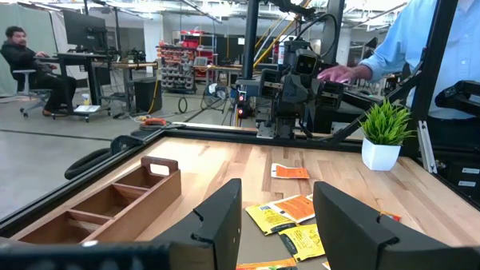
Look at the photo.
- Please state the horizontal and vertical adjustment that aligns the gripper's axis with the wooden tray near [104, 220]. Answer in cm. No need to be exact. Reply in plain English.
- Aligning the claw with the wooden tray near [104, 220] in the end effector's frame takes 19 cm to the left and 13 cm down.
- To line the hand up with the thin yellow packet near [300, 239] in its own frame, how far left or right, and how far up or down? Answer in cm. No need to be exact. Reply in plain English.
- To line the gripper up with the thin yellow packet near [300, 239] in its own frame, it should move 5 cm to the right and 18 cm down.
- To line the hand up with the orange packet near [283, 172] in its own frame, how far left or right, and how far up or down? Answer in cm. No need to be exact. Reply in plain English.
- In the gripper frame, pointing the fingers straight at the orange packet near [283, 172] calls for a shift of 4 cm to the right and 18 cm down.
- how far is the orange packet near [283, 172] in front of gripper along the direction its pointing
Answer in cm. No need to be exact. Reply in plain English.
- Measured along the approach axis, the fingertips are short of the orange packet near [283, 172] by 40 cm.
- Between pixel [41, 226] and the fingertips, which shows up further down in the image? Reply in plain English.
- In the image, pixel [41, 226] appears further down.
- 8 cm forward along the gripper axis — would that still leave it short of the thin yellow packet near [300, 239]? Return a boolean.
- true
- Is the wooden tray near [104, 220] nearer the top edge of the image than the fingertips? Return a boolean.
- False.
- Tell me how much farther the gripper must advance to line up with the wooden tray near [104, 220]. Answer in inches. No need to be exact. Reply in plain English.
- Counting only the direction the gripper points, the wooden tray near [104, 220] is ahead of the jaw tips by 6 in.
